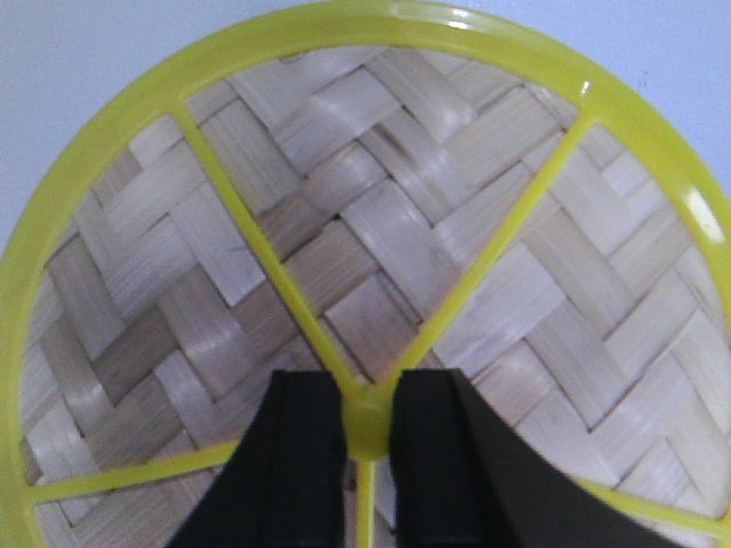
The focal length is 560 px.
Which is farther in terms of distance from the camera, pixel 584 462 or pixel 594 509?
pixel 584 462

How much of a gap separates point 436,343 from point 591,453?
45 mm

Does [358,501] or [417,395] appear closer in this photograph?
[417,395]

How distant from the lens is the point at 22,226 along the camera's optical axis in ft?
0.501

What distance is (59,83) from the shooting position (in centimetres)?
30.2

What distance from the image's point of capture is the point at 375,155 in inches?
5.58

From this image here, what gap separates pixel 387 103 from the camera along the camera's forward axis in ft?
0.480

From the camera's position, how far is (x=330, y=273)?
136mm

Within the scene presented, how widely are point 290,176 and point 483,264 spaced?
0.172 feet

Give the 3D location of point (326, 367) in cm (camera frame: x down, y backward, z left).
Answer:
(2.5, -13.2, 0.8)

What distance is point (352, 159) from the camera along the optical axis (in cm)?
14.1

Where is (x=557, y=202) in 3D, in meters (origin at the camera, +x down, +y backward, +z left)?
(-0.015, -0.143, -0.050)

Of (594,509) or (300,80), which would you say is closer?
(594,509)

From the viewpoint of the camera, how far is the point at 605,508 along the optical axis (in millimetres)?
70

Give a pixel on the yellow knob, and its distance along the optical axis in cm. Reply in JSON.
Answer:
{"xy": [366, 426], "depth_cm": 12.2}

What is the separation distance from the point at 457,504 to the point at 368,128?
9.3 centimetres

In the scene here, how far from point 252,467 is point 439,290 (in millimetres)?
67

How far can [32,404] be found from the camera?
14.8cm
